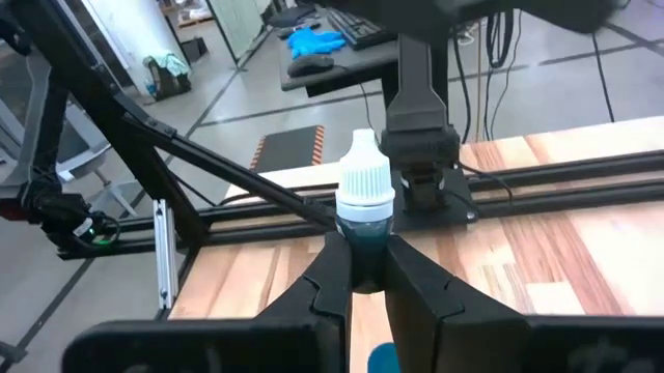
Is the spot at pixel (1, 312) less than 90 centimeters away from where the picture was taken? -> nope
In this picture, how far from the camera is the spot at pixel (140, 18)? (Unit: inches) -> 142 inches
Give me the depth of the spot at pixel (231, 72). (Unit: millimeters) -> 4233 millimeters
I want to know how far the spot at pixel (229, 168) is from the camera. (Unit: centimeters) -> 44 centimeters
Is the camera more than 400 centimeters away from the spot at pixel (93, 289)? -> nope
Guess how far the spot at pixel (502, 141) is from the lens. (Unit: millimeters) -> 568 millimeters
